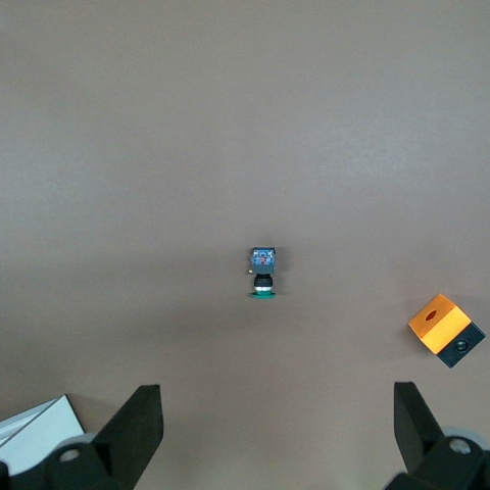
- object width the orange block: 7.0 cm
